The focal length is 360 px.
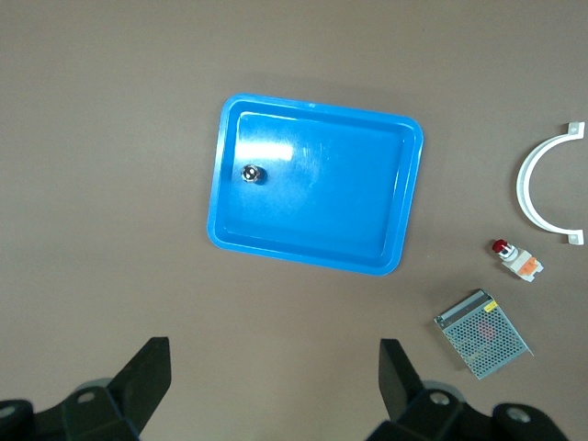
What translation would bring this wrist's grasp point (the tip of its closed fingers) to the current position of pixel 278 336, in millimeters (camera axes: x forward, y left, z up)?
(494, 23, -145)

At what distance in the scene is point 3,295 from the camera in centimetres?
68.8

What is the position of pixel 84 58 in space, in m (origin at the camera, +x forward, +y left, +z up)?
(0.623, 0.376, 0.293)

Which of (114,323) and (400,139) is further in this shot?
(114,323)

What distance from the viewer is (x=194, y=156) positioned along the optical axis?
2.065ft

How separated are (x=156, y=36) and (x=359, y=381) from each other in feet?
2.345

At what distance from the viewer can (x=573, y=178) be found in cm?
58.8

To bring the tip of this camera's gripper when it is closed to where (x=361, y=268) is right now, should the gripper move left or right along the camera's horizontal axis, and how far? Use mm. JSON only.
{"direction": "right", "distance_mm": 120}

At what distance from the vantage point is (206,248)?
2.125 feet

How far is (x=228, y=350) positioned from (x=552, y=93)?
2.342ft

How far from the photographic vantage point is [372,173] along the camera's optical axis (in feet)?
2.004

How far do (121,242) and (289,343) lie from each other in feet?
1.194

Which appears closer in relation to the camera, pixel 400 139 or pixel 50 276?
pixel 400 139

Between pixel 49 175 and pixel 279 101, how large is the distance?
1.479 ft

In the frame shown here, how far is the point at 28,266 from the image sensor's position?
0.678 m

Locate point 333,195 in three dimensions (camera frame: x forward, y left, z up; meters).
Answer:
(0.620, -0.063, 0.051)

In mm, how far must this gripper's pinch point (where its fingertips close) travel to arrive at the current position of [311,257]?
447

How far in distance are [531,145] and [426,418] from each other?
63.3 cm

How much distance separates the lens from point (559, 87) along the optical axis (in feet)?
1.879

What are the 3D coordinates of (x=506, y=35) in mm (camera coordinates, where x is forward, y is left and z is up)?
(569, -338, 305)

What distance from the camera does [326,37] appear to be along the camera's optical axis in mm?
589

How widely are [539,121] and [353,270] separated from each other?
0.393 meters

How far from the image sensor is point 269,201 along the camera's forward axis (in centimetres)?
62.8

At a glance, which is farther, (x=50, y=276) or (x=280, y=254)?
(x=50, y=276)

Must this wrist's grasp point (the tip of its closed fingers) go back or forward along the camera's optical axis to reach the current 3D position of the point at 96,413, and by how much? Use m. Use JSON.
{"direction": "back", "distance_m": 0.068}
